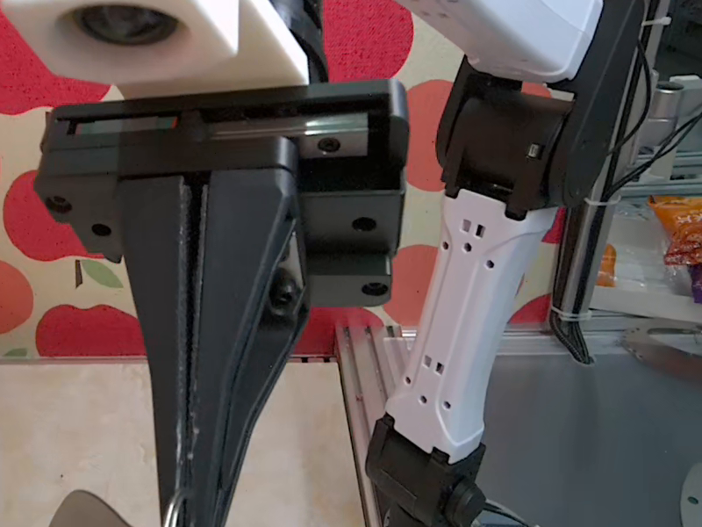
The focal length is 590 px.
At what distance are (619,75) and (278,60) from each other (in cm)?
35.1

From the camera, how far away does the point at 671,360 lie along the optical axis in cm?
87.5

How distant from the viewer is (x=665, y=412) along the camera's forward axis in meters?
0.795

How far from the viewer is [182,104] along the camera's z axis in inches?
6.15

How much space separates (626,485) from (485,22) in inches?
20.95

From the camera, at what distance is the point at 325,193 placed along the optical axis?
16.8 cm

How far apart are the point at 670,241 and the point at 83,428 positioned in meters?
0.802

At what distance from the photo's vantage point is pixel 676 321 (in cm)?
93.1

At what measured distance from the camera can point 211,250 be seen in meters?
0.140

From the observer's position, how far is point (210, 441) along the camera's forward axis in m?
0.130

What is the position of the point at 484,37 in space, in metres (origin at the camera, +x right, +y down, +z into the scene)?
(0.067, -0.116, 0.347)

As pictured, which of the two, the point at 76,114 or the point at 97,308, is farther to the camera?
the point at 97,308

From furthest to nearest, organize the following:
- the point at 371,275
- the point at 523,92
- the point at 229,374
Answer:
1. the point at 523,92
2. the point at 371,275
3. the point at 229,374

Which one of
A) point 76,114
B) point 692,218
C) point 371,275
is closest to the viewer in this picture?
point 76,114

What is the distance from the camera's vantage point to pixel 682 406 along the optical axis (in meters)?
0.808

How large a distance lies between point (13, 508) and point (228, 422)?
590 mm

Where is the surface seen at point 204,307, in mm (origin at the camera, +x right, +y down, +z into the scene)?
(-35, 10, 137)

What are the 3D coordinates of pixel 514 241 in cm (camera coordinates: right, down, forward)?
(10.5, -1.6, 45.7)

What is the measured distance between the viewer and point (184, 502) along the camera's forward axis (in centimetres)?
12.7

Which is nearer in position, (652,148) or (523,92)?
(523,92)

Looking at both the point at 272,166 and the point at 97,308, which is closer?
the point at 272,166

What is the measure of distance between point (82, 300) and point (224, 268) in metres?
0.746

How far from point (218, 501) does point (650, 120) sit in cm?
73.8
